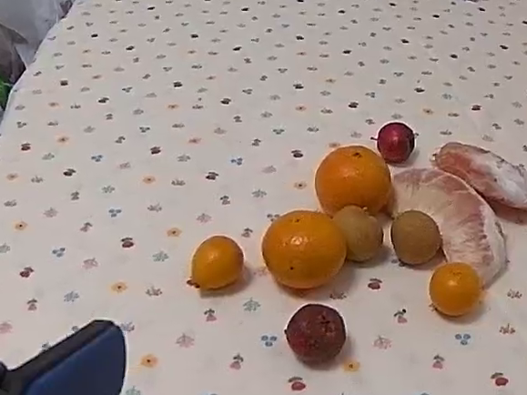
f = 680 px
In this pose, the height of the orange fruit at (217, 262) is 1.9 cm.
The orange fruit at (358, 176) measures 4.0 cm across.
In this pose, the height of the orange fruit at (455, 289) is 2.2 cm.
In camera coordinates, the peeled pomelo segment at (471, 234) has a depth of 34.3 cm.
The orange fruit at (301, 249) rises 3.2 cm from the work surface.
